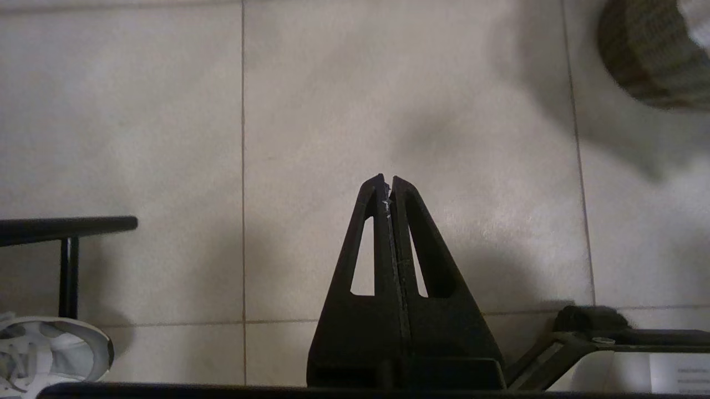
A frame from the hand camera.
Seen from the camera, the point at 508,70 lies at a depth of 0.635 m.
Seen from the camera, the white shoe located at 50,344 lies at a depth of 0.441 m.
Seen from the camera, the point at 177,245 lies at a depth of 0.621 m.
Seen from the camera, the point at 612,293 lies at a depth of 0.595 m.
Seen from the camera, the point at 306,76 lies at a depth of 0.642 m.
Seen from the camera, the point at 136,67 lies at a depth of 0.648 m.
